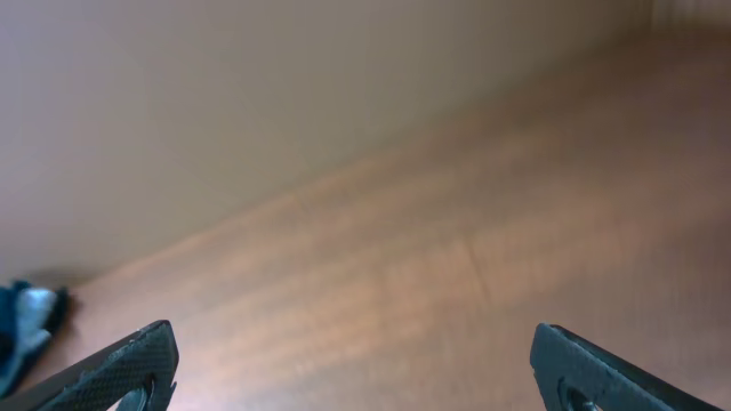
Q: From where this photo was taken, how far away is pixel <438, 161>?
A: 21.1 inches
Q: What's farther from the viewpoint: pixel <310, 118> or pixel <525, 376>?
A: pixel <310, 118>
Q: Find the depth of pixel <457, 372>.
A: 12.0 inches
Q: Out of pixel <233, 356> and pixel <192, 163>, which one is the farther away?
A: pixel <192, 163>
Q: Say whether pixel <263, 375> is located less than 30 inches from the camera that shot this. Write 1 for yes and 0 for no.
A: 1
